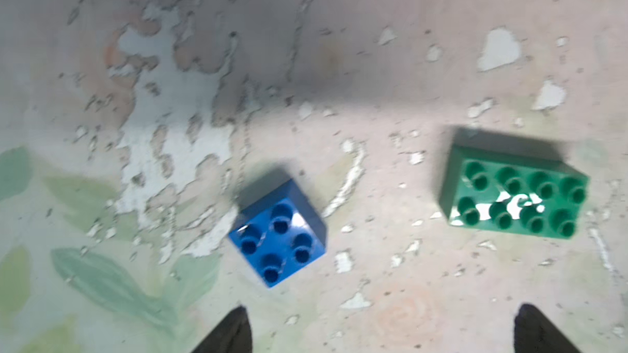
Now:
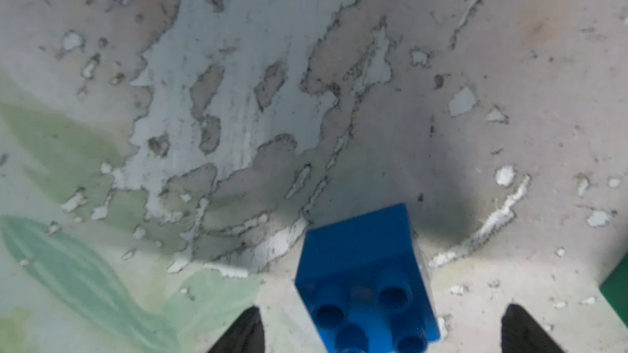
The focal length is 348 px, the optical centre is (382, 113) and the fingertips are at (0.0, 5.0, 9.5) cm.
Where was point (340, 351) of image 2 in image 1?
[263, 270]
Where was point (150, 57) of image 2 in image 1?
[124, 130]
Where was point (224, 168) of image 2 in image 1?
[180, 184]
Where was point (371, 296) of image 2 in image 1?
[270, 229]
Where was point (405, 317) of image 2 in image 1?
[294, 239]
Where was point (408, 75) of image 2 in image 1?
[270, 102]
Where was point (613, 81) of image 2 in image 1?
[387, 75]
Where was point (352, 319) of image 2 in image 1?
[265, 248]
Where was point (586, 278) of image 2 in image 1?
[427, 200]
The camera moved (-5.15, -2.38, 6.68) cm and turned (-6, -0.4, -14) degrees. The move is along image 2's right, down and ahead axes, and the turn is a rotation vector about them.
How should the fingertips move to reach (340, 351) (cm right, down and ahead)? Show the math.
Match in image 1: (263, 270)
Lens distortion: small
Without the rotation = (263, 270) rotated by (6, 0.4, 14) degrees = (241, 197)
Parallax in y = 197 - 351 = -154 px
Pixels from centre = 197 - 113 = 84 px
Depth = (focal length · move down - pixels from centre · move ahead) / parallax = (348 · (-2.38) - 84 · 6.68) / (-154) = (-828.24 - 561.12) / (-154) = -1389.36 / (-154) = 9.0 cm
Right of the camera ≈ -1.1 cm
Down from the camera ≈ 5.8 cm
From the fingertips = (right, down, depth) - fingertips = (-1.1, 5.8, 9.0) - (0.0, 5.0, 9.5) = (-1.1, 0.8, -0.5) cm
Between the fingers? yes
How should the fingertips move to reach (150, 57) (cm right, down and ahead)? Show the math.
Match in image 1: (124, 130)
Lens distortion: small, but non-square pixels can throw off triangulation
Depth ≈ 8.5 cm
Right of the camera = (x - centre x) · depth / focal length = (150 - 382) · 8.5 / 348 = -5.7 cm
Down from the camera = (y - centre y) · depth / focal length = (57 - 113) · 8.5 / 348 = -1.4 cm
From the fingertips = (right, down, depth) - fingertips = (-5.7, -1.4, 8.5) - (0.0, 5.0, 9.5) = (-5.7, -6.4, -1.0) cm
Between the fingers? no
